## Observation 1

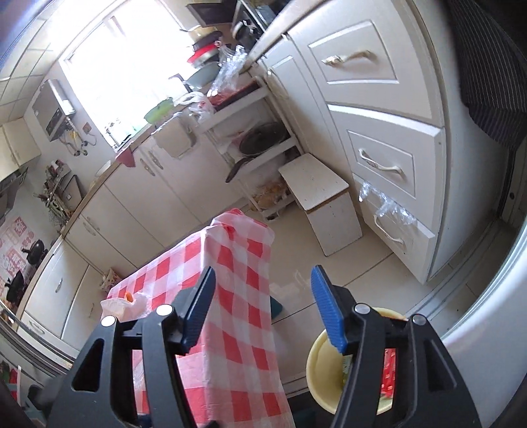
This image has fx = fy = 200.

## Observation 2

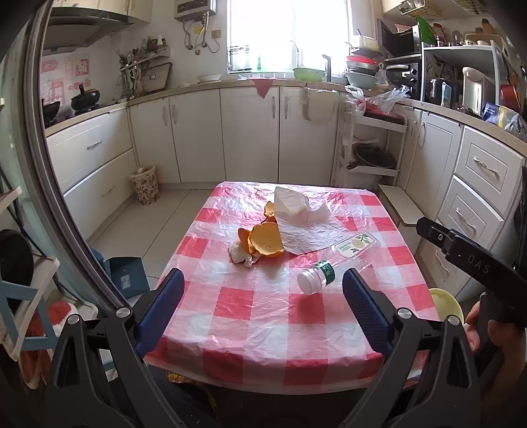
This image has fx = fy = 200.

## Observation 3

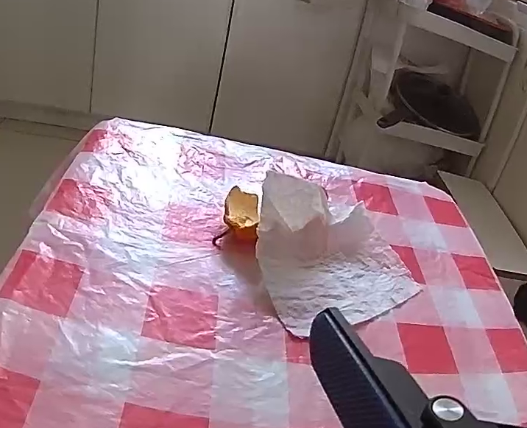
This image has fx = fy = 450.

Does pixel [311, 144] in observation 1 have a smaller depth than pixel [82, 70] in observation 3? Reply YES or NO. YES
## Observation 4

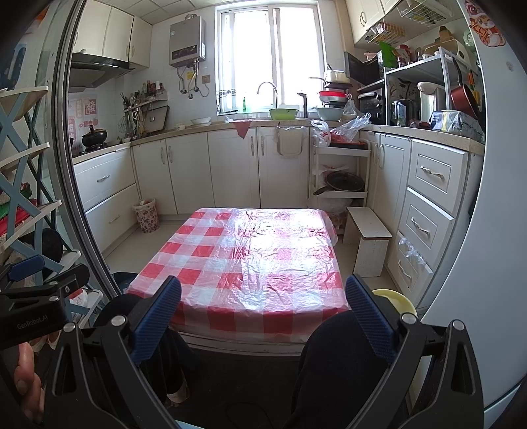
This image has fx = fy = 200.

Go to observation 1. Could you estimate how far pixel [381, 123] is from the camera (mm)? 290
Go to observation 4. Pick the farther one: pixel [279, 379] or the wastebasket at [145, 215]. wastebasket at [145, 215]
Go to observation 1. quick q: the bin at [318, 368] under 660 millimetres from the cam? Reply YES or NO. YES
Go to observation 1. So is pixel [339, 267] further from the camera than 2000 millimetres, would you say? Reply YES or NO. NO
